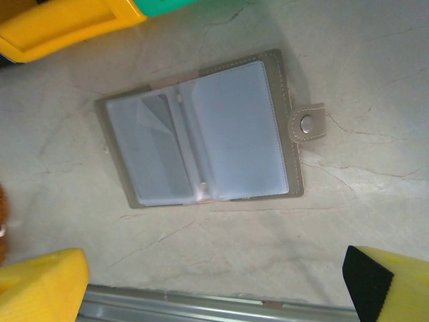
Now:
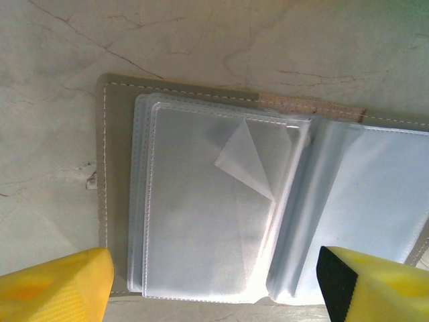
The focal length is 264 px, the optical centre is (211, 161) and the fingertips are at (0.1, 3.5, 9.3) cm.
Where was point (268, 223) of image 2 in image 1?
[177, 146]
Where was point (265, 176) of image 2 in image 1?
[161, 122]
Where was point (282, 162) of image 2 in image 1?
[165, 112]
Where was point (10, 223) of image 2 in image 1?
[86, 177]
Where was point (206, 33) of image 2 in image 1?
[118, 70]
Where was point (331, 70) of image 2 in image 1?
[172, 62]
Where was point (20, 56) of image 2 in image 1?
[70, 105]
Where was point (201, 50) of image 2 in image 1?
[119, 77]
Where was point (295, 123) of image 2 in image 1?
[160, 91]
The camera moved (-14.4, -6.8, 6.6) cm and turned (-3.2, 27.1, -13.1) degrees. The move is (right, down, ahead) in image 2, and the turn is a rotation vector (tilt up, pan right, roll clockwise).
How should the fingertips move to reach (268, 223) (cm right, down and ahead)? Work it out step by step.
In image 1: (177, 146)
Lens distortion: small
Corrected for the turn = (177, 146) rotated by (3.2, -27.1, 13.1) degrees = (38, 101)
Shift in x = 38 - 268 = -230 px
Pixels from centre = 38 - 211 = -173 px
Depth = (focal length · move right - pixels from centre · move ahead) / shift = (264 · (-14.4) - (-173) · 6.6) / (-230) = (-3801.6 - (-1141.8)) / (-230) = -2659.8 / (-230) = 11.6 cm
Right of the camera = (x - centre x) · depth / focal length = (268 - 211) · 11.6 / 264 = 2.5 cm
Down from the camera = (y - centre y) · depth / focal length = (223 - 161) · 11.6 / 264 = 2.7 cm
Offset = (right, down, depth) - fingertips = (2.5, 2.7, 11.6) - (0.1, 3.5, 9.3) = (2.4, -0.8, 2.3) cm
Would the fingertips close on that exact spot? no
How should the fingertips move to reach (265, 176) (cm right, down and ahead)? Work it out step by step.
In image 1: (161, 122)
Lens distortion: small
Corrected for the turn = (161, 122) rotated by (3.2, -27.1, 13.1) degrees = (22, 66)
Shift in x = 22 - 265 = -243 px
Pixels from centre = 22 - 211 = -189 px
Depth = (focal length · move right - pixels from centre · move ahead) / shift = (264 · (-14.4) - (-189) · 6.6) / (-243) = (-3801.6 - (-1247.4)) / (-243) = -2554.2 / (-243) = 10.5 cm
Right of the camera = (x - centre x) · depth / focal length = (265 - 211) · 10.5 / 264 = 2.1 cm
Down from the camera = (y - centre y) · depth / focal length = (176 - 161) · 10.5 / 264 = 0.6 cm
Offset = (right, down, depth) - fingertips = (2.1, 0.6, 10.5) - (0.1, 3.5, 9.3) = (2.0, -2.9, 1.2) cm
Would the fingertips close on that exact spot? no
